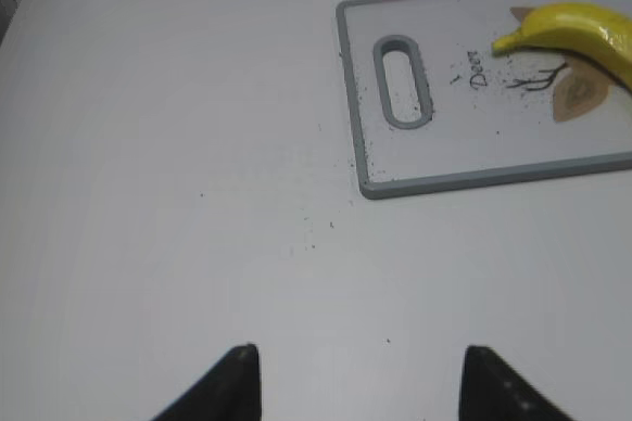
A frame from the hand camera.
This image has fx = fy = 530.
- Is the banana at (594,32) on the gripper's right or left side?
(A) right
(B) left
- A
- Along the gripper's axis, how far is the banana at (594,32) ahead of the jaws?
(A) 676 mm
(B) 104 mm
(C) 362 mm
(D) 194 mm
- C
